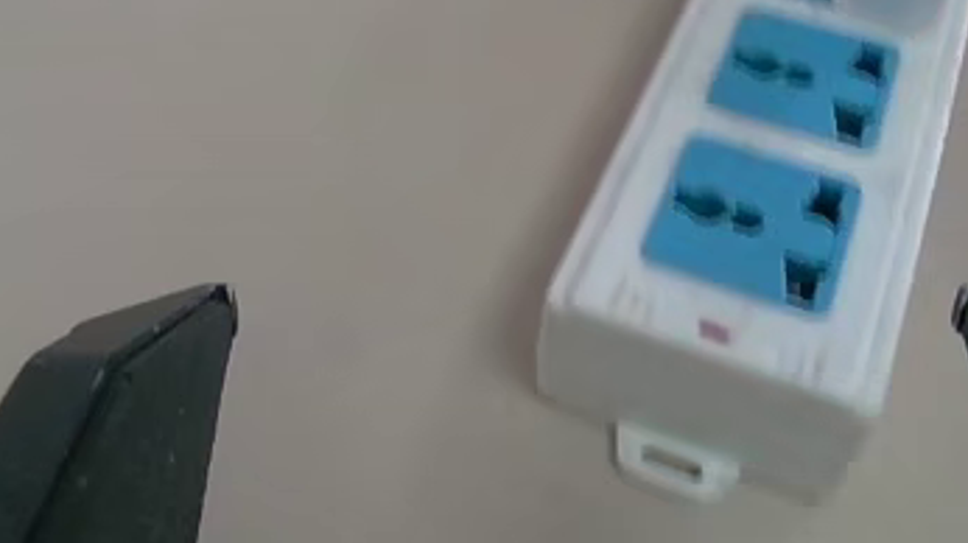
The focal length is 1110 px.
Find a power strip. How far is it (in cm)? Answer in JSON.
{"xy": [728, 292], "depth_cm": 18.8}
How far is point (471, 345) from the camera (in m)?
0.222
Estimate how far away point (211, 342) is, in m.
0.099
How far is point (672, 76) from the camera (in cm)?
21.9
